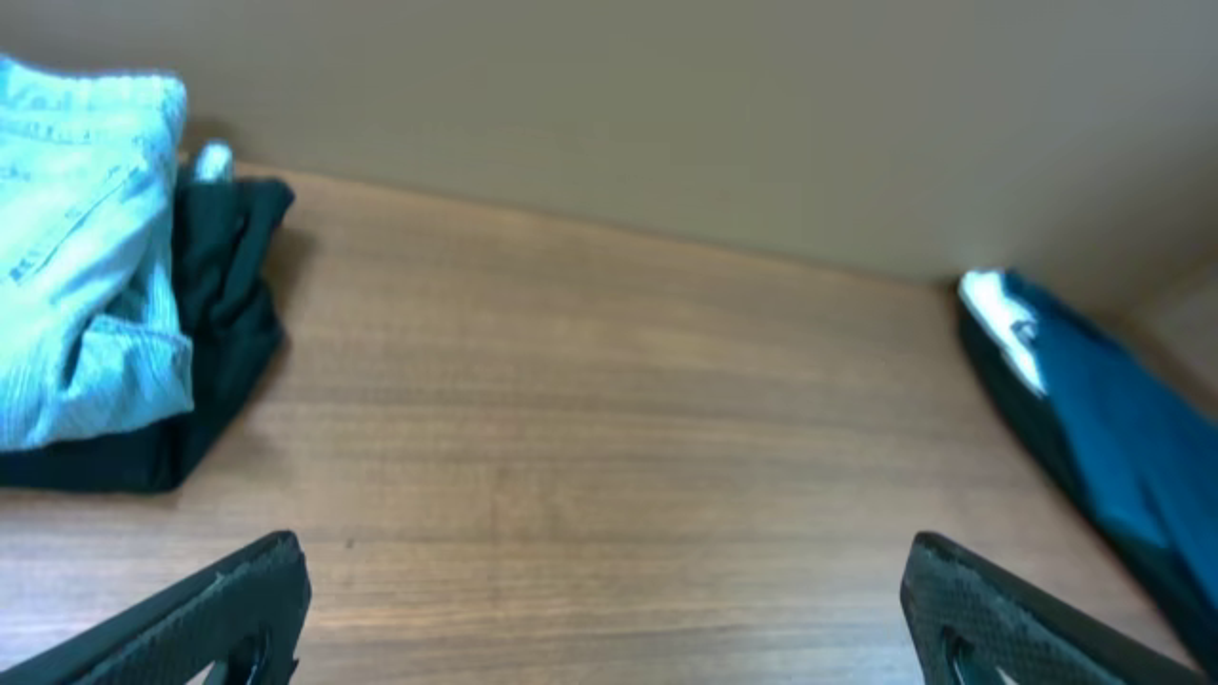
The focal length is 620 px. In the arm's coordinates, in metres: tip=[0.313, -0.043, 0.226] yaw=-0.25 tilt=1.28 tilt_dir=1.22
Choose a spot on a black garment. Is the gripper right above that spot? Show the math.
Black garment: at (141, 459)
Spot straight below the gripper: below the image
Error right in the image ~ -0.166 m
Error up in the image ~ 0.127 m
Image right, in the arm's axes = (cos(yaw), sin(yaw)) = (cos(-0.25), sin(-0.25)) = (0.969, -0.247)
Image up, in the arm's axes = (-sin(yaw), cos(yaw)) = (0.247, 0.969)
Move = error right * image right + error up * image up = -0.166 * (0.969, -0.247) + 0.127 * (0.247, 0.969) = (-0.129, 0.164) m
New position = tip + move = (0.313, -0.043) + (-0.129, 0.164) = (0.184, 0.121) m
Length of the move = sqrt((-0.129)**2 + 0.164**2) = 0.209 m
Lined up (within 0.02 m)? 0.209 >= 0.02, so no
